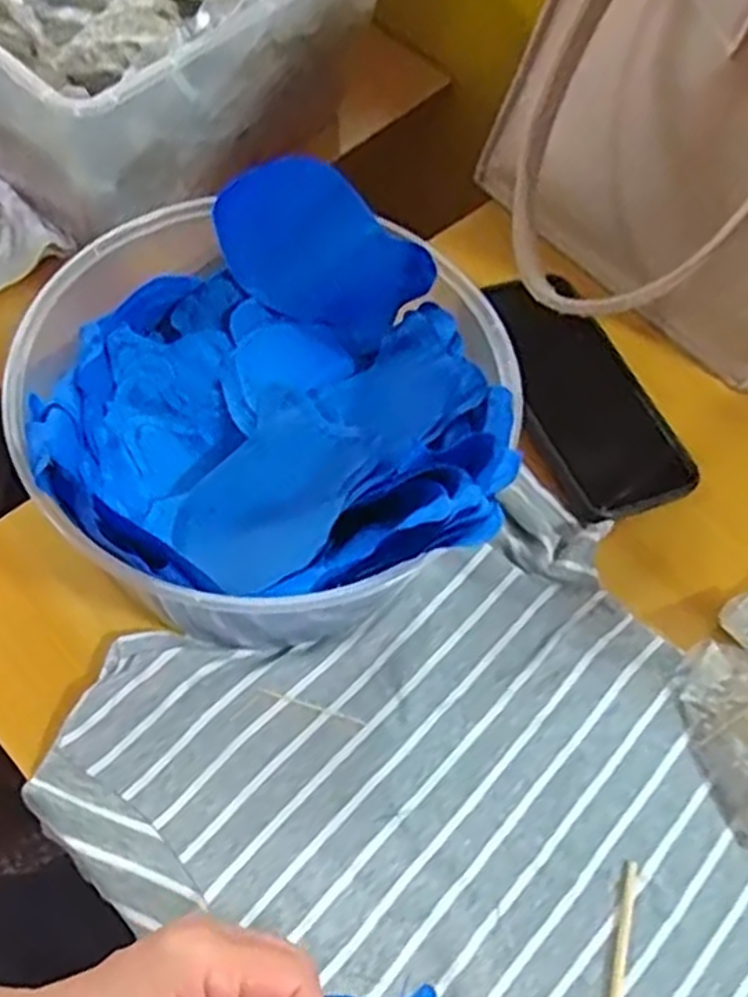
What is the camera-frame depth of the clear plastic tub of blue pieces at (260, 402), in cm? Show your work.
Edge pixels: (64, 536), (467, 280)
Real size across the view ≈ 23.3 cm
Size in pixels = √((467 - 64)² + (536 - 280)²) = 477 px
Focal length ≈ 870 px
Distance = focal length · real size / size in pixels = 870 · 23.3 / 477 = 42.5 cm
